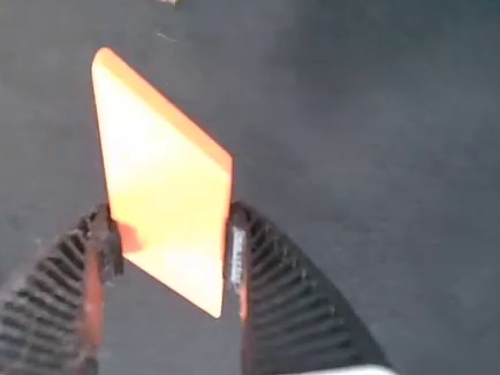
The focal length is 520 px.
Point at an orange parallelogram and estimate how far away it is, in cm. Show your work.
Position in the image: (168, 173)
Endpoints: (108, 189), (231, 173)
Span in pixels = sqrt((231 - 108)^2 + (189 - 173)^2) = 124 px
Real span ≈ 3.0 cm
Depth = focal length * real span / span in pixels = 520 * 3.0 / 124 = 12.6 cm
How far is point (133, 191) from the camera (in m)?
0.123
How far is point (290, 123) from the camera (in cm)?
19.0
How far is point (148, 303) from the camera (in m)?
0.234
